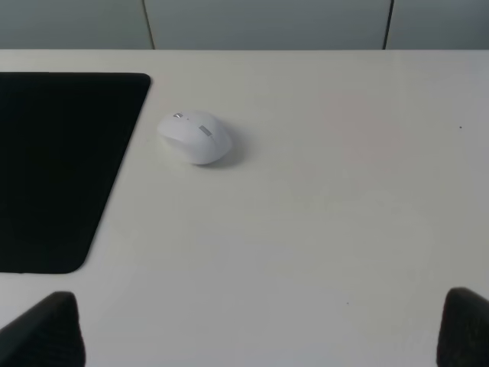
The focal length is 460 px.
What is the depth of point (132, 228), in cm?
45.7
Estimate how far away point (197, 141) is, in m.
0.50
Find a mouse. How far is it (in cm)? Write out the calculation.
Position in the image: (195, 136)
Endpoints: (177, 154), (215, 117)
Span in pixels = sqrt((215 - 177)**2 + (154 - 117)**2) = 53 px
Real span ~ 6.0 cm
Distance = focal length * real span / span in pixels = 460 * 6.0 / 53 = 52.1 cm
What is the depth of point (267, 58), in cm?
63.7
